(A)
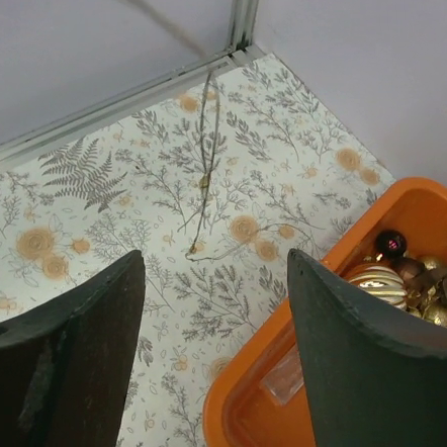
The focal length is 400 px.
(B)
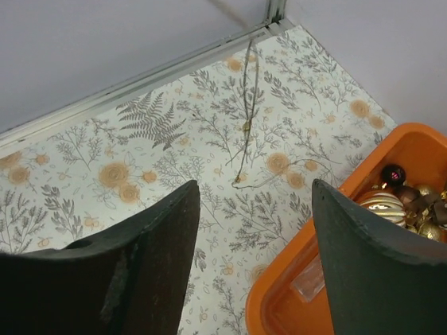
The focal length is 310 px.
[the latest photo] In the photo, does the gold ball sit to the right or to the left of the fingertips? right
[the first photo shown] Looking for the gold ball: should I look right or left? right
